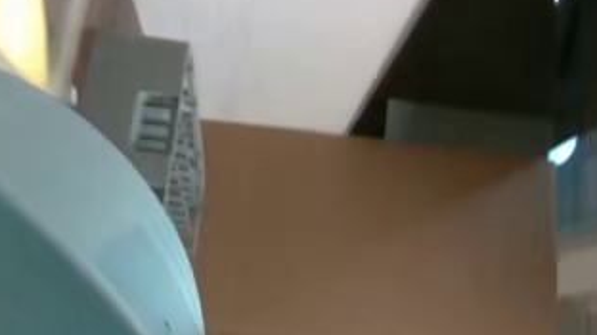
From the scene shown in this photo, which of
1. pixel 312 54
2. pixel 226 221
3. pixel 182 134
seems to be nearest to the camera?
pixel 182 134

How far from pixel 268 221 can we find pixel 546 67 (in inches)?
22.18

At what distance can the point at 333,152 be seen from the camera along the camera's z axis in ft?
4.03

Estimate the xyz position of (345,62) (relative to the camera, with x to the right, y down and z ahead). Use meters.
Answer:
(0.065, -0.158, 0.961)

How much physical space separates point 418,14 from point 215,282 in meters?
0.61

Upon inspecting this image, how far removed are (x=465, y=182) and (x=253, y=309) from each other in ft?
1.50

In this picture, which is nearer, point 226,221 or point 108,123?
point 108,123

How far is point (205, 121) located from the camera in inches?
48.39

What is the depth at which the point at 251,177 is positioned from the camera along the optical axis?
1.22 meters

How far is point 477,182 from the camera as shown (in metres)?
1.22

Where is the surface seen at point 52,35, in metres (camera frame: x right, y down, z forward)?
(-0.204, -0.110, 0.492)

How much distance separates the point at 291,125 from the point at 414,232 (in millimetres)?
306

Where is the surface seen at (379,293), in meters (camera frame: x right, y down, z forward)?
(0.141, 0.229, 1.157)

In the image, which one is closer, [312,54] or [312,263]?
[312,54]

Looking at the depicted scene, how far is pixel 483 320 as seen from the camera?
1.15 meters

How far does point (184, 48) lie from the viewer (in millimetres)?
637

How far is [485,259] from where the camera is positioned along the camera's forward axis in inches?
46.39

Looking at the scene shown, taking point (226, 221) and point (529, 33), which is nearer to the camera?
point (529, 33)

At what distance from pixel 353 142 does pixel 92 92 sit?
70.1cm

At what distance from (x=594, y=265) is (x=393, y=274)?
140.4cm

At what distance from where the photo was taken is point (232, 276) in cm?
116.2

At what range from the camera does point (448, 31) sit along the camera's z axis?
107.6cm

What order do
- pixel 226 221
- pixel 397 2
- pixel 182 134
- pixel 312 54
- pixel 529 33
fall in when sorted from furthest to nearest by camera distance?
pixel 226 221 → pixel 529 33 → pixel 312 54 → pixel 397 2 → pixel 182 134
